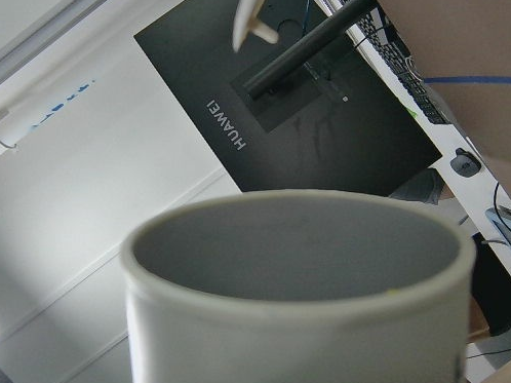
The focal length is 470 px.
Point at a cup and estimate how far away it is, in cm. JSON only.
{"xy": [304, 293], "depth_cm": 15.4}
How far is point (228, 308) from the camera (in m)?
0.086
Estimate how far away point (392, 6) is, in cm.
66.0
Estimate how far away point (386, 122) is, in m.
0.817
